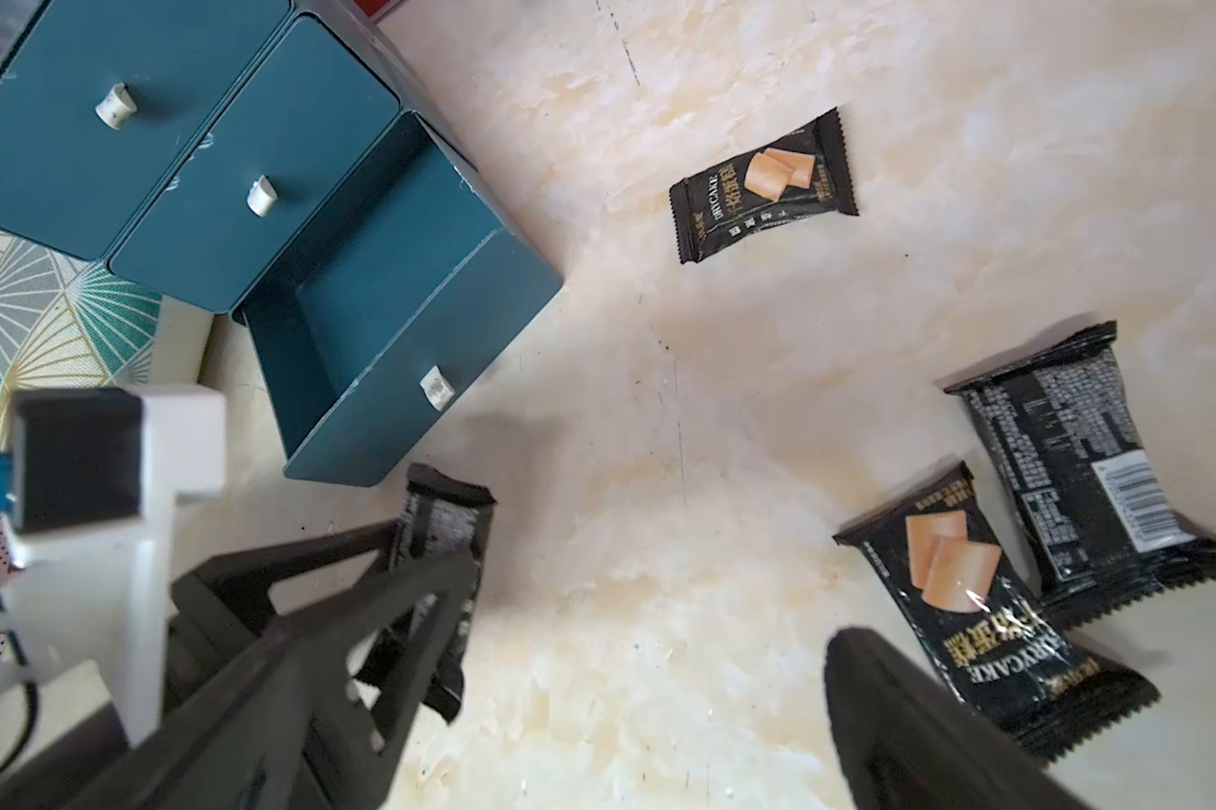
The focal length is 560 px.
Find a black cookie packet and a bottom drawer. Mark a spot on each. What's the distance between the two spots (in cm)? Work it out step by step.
Black cookie packet: at (784, 181), depth ~ 26.6 cm
Bottom drawer: at (406, 286), depth ~ 40.8 cm
Offset in the image plane ~ 21.9 cm
Depth offset = 40.8 - 26.6 = 14.2 cm
Total distance = sqrt(offset in the image plane**2 + depth offset**2) = sqrt(21.9**2 + 14.2**2) = 26.1 cm
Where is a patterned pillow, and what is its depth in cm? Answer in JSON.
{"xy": [22, 316], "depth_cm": 41.3}
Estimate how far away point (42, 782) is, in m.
0.144
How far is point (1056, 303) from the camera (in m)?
0.217
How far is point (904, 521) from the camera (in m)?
0.208
